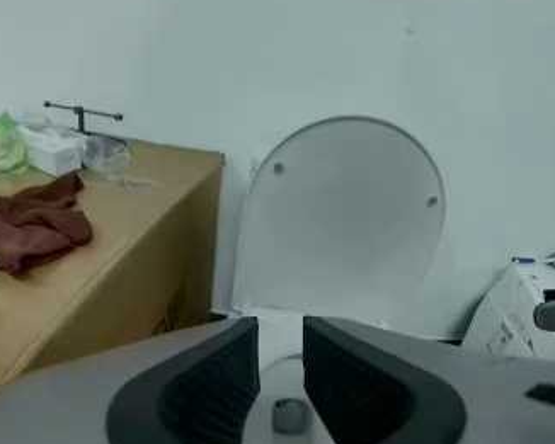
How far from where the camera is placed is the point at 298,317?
1.665 feet

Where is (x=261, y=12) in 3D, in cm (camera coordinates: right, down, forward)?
(-4.0, -46.9, 46.9)

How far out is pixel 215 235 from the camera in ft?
2.34

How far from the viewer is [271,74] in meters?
0.53

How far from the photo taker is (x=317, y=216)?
0.44 metres

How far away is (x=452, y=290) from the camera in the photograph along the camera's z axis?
2.630ft

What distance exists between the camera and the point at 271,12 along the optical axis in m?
0.47

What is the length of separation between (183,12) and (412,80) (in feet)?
1.89

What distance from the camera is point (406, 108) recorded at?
1.800 feet

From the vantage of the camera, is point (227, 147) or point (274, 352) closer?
point (274, 352)

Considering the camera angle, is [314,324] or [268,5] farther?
[268,5]

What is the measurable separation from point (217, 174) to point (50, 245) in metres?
0.40

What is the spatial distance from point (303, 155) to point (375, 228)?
0.598 feet

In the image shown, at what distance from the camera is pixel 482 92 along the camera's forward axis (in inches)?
20.08

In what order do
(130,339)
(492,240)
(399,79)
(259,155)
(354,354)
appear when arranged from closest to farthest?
1. (354,354)
2. (130,339)
3. (259,155)
4. (399,79)
5. (492,240)

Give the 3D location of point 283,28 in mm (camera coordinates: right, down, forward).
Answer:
(11, -435, 483)

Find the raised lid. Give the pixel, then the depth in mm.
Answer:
(339, 210), 431 mm

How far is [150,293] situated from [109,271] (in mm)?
128
